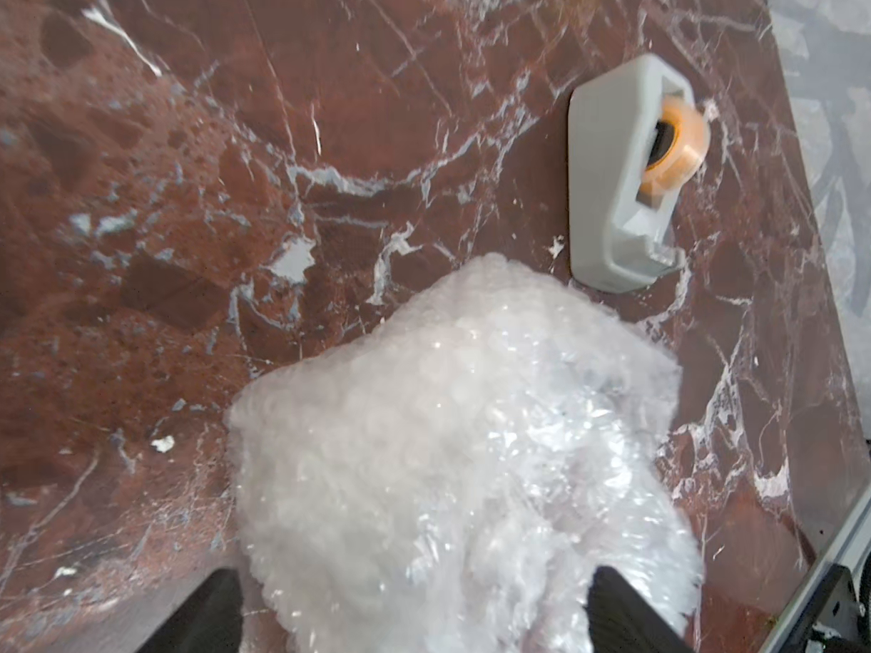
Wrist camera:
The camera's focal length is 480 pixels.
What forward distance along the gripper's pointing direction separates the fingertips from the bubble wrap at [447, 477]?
Around 2.6 cm
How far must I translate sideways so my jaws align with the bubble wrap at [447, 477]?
Right: 0.8 cm
